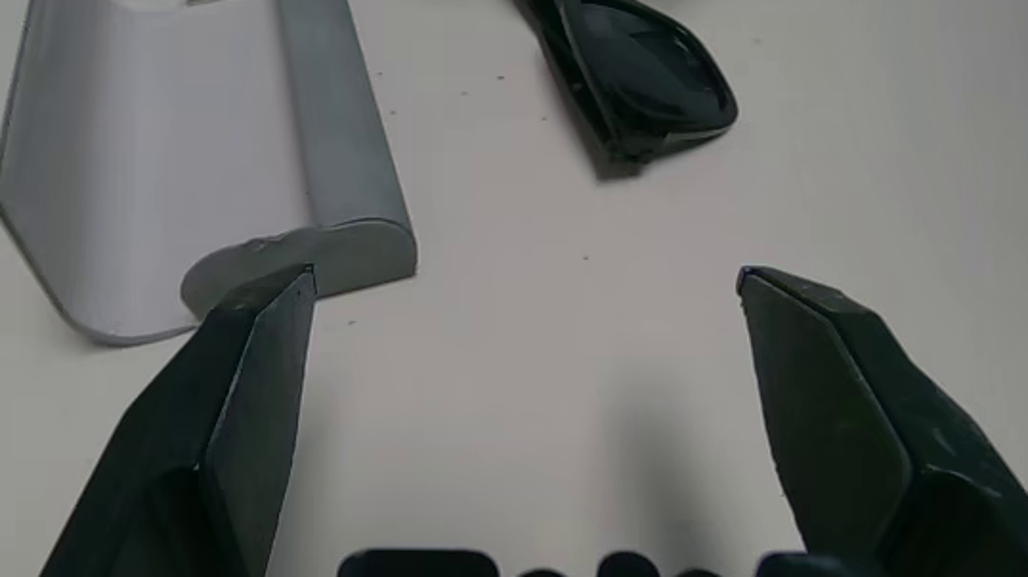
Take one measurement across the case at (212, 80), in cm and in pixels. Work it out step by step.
Real span ≈ 9.5 cm
Edges: (0, 134), (359, 44)
Span in the image = √((359 − 0)² + (134 − 44)²) = 370 px
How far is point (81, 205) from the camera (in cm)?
19.6
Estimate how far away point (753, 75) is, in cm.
23.3
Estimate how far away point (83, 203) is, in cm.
19.8
